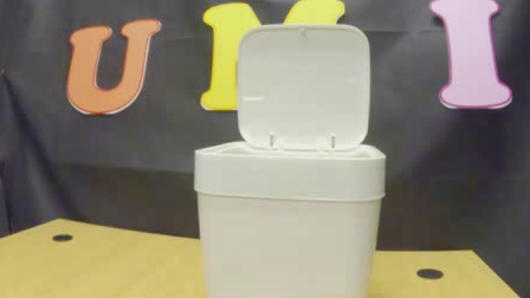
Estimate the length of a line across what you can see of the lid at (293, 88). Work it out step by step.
Physical size ≈ 19.0 cm
Opposite edges: (237, 88), (369, 88)
Size in the image = 369 - 237 = 132 px
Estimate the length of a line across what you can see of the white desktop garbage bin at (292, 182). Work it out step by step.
Physical size ≈ 18.4 cm
Opposite edges: (198, 196), (382, 196)
Size in the image = 382 - 198 = 184 px
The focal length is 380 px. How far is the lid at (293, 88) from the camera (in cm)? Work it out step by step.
Depth = focal length × physical size / size in the image = 380 × 19.0 / 132 = 54.7 cm
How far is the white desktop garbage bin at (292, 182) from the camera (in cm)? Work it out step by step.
Depth = focal length × physical size / size in the image = 380 × 18.4 / 184 = 38.0 cm
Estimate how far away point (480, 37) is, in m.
0.718
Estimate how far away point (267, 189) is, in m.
0.361
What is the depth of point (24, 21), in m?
0.946
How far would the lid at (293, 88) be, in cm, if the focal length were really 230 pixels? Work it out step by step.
Depth = focal length × physical size / size in the image = 230 × 19.0 / 132 = 33.1 cm
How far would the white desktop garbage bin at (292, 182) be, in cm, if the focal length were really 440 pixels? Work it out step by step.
Depth = focal length × physical size / size in the image = 440 × 18.4 / 184 = 44.0 cm
